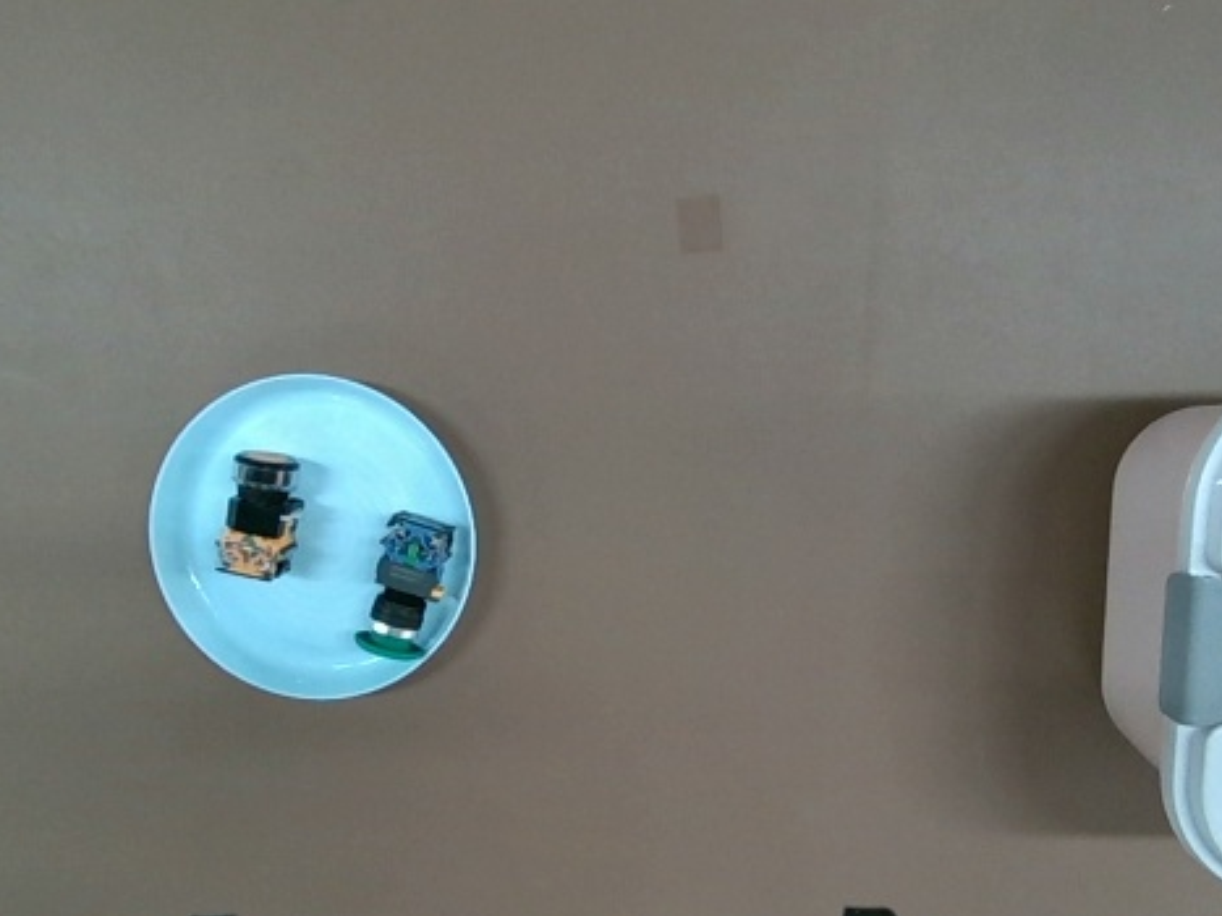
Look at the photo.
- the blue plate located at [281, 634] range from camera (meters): 0.59
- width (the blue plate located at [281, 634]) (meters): 0.18
